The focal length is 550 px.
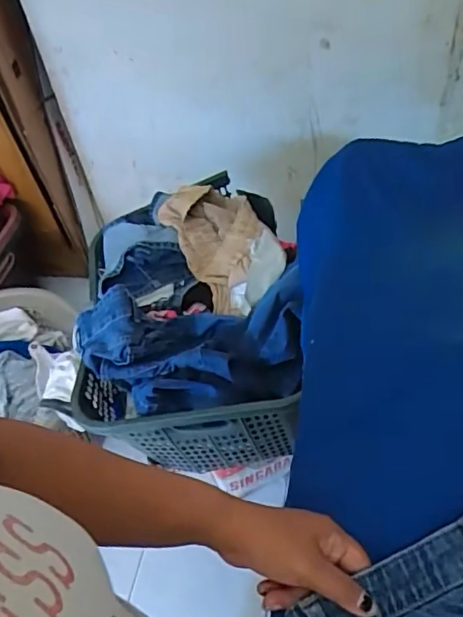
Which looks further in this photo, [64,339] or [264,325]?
[64,339]

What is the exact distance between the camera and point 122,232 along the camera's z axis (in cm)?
123.2

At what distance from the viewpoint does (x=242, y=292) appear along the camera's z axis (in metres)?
1.01

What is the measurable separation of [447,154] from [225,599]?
0.97 metres

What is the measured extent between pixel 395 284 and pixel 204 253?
47.5 cm

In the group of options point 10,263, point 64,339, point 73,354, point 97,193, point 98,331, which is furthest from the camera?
point 97,193

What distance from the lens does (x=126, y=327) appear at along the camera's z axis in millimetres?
924

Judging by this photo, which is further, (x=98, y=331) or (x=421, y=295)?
(x=98, y=331)

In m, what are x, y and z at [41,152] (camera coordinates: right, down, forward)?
(-0.607, -0.498, 1.732)

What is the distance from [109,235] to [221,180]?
285mm

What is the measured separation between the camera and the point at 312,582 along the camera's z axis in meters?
0.40

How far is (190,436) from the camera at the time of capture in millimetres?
894

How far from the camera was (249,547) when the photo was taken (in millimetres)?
403

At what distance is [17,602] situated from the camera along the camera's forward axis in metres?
0.20

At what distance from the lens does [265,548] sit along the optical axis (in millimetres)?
403

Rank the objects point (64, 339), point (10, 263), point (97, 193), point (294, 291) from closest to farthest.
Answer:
1. point (294, 291)
2. point (64, 339)
3. point (10, 263)
4. point (97, 193)

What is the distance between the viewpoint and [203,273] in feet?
3.54

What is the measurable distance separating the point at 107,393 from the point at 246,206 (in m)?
0.48

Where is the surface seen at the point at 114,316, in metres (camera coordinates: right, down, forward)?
(-0.201, 0.014, 0.934)

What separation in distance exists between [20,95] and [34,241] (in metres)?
0.50

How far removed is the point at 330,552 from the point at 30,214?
1.72 metres

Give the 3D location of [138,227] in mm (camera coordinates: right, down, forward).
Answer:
(-208, -180, 1213)

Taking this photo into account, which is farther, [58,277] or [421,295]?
[58,277]
